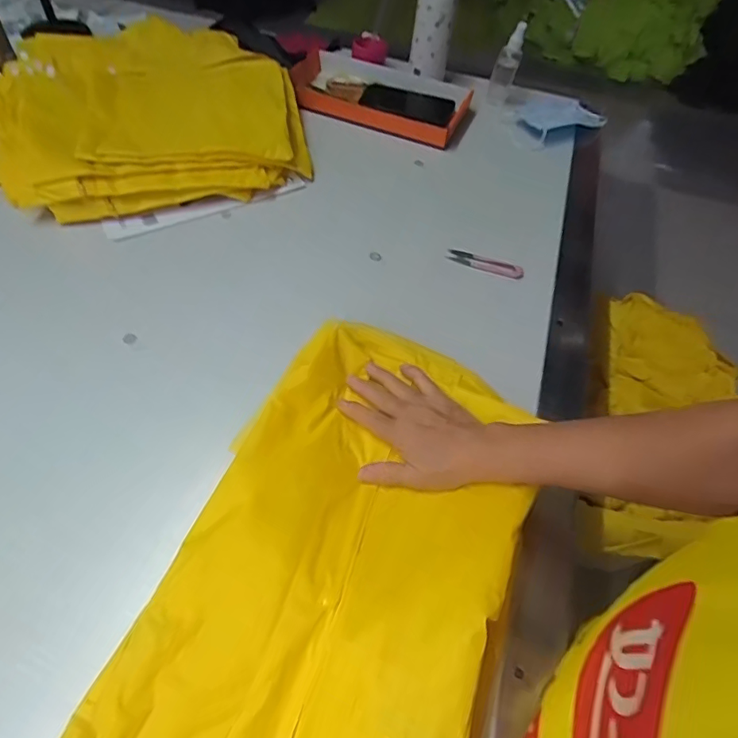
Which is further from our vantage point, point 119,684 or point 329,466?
point 329,466

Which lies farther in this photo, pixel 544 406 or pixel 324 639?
pixel 544 406

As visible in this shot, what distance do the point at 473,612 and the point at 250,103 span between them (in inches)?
31.00

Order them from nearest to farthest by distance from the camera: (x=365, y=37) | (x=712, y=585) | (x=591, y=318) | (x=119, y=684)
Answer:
(x=712, y=585), (x=119, y=684), (x=365, y=37), (x=591, y=318)

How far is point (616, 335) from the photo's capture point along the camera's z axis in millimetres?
1266

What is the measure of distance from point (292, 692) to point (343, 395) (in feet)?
0.864

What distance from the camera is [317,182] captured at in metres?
0.765

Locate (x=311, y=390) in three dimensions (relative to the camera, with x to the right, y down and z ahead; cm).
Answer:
(-5.7, 2.1, 50.6)

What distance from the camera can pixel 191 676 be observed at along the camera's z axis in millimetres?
358

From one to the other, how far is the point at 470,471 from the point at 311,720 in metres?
0.222

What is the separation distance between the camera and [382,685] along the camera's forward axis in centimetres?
35.6

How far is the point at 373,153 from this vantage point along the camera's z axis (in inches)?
30.95

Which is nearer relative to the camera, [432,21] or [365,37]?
[432,21]

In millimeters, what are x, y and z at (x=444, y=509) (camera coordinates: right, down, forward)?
(65, 122, 454)

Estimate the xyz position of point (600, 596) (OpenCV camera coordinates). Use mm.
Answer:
(537, 528, 1233)

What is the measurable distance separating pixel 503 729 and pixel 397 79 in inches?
38.74

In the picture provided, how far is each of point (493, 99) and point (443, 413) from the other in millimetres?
728

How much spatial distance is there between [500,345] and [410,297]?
0.481 ft

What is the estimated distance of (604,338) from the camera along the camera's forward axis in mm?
1271

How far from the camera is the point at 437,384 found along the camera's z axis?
532 mm

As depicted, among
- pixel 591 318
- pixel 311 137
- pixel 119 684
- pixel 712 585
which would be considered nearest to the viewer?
pixel 712 585

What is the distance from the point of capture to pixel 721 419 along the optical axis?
37.3cm

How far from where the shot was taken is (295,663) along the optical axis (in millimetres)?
373
